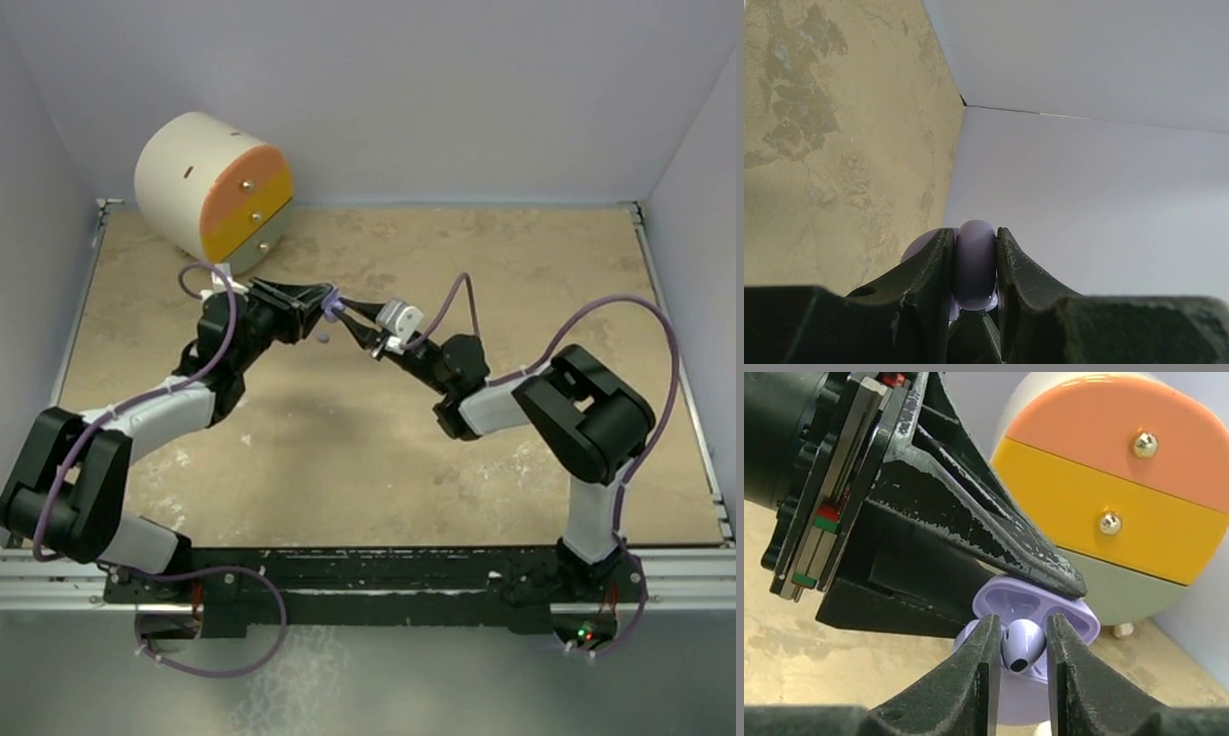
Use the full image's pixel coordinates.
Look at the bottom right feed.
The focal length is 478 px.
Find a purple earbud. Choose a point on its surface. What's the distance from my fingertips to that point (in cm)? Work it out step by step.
Where the fingertips would meet: pixel (1023, 624), depth ≈ 15.0 cm
Purple earbud: pixel (1023, 640), depth ≈ 14.0 cm
Ahead = object depth - fingertip depth = 14.0 - 15.0 = -1.0 cm
Right of the fingertips ≈ 0.0 cm
Down from the fingertips ≈ 0.4 cm
Straight-line distance = √(ahead² + right² + down²) = √((-1.0)² + 0.0² + 0.4²) = 1.1 cm
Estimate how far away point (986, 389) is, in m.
0.723
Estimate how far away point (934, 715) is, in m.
0.073
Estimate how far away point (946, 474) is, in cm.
13.7
